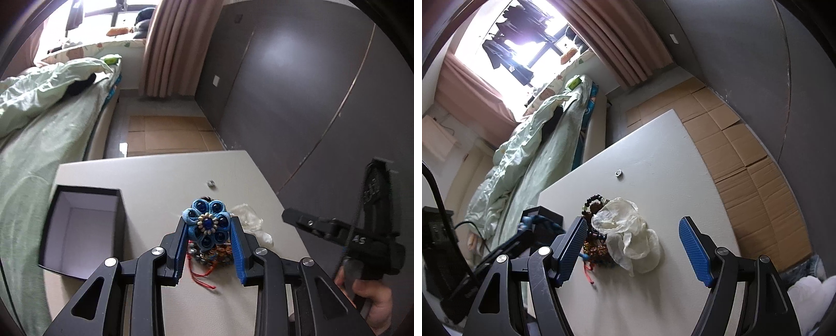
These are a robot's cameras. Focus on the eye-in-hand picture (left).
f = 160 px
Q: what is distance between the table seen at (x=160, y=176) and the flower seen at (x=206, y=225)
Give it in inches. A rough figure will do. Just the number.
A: 8
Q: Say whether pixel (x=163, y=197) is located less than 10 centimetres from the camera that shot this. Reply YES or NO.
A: NO.
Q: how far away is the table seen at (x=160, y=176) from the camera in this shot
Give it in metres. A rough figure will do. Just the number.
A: 0.28
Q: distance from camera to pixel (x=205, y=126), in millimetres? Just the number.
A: 1282
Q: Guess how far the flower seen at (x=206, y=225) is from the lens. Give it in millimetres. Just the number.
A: 108
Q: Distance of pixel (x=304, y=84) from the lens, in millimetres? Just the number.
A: 492
